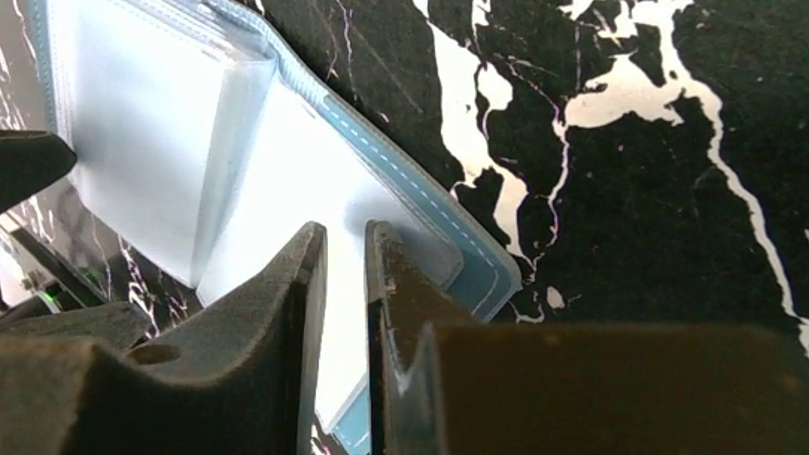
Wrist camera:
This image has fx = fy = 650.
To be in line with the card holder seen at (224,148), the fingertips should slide 0.032 meters left.
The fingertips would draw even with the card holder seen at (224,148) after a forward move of 0.030 meters.
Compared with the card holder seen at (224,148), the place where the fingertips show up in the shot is lower.
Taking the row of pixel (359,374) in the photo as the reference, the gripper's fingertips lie above it.
